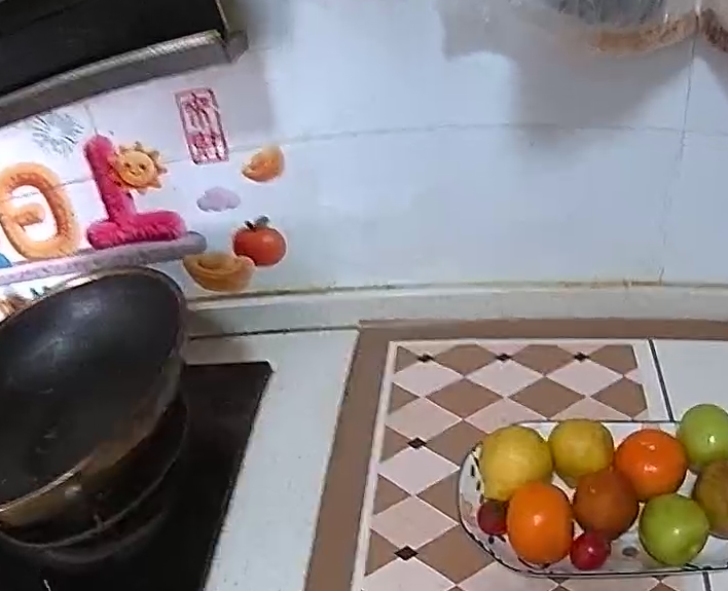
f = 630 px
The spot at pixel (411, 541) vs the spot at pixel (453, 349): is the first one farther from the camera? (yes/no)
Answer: no
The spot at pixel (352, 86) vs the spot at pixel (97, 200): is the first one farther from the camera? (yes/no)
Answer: no
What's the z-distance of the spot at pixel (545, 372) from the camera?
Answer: approximately 63.4 cm
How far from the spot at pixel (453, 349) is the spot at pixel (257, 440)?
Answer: approximately 23.2 cm
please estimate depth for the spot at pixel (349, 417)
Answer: approximately 62.5 cm
